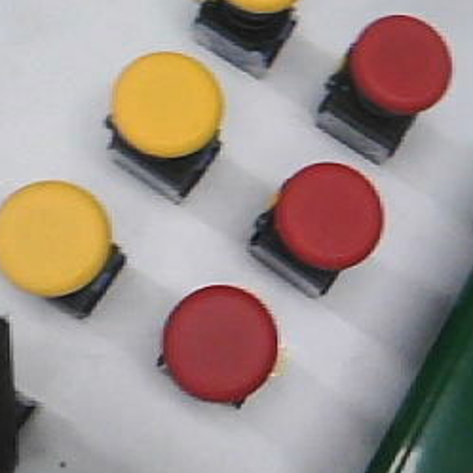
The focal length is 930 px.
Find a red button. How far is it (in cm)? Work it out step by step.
Location: (223, 337)
Edges: (221, 285), (221, 401)
Span in pixels = 401 − 285 = 116 px
Actual span ≈ 3.7 cm
Distance from the camera = focal length × actual span / span in pixels = 930 × 3.7 / 116 = 29.7 cm
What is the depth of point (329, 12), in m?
0.420
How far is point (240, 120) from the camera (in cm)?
39.9
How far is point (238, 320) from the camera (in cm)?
30.4
